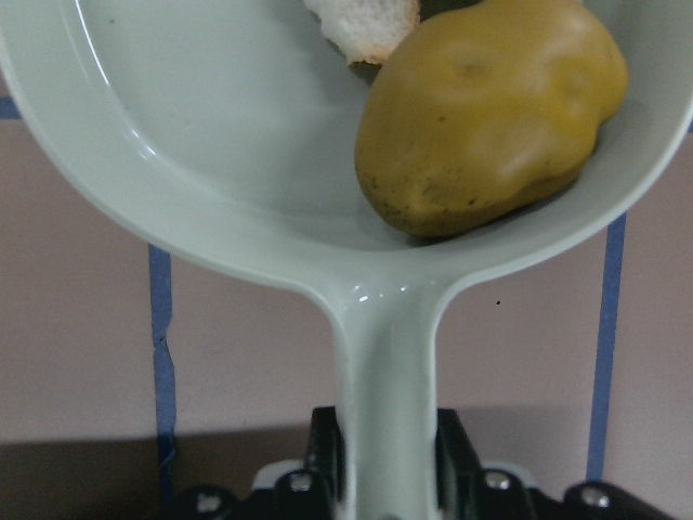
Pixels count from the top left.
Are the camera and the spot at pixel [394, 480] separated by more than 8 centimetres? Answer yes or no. Yes.
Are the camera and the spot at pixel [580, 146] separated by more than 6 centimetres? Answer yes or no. Yes.
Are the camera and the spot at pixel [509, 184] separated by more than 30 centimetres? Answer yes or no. No.
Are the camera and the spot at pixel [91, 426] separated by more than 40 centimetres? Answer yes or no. No.
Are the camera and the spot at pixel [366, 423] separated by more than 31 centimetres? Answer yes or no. No.
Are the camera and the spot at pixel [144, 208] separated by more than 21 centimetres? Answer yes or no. No.
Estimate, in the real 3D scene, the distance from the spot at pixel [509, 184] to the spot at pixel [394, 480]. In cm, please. 8.8 centimetres.
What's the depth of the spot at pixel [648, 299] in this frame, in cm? 28.0 centimetres.
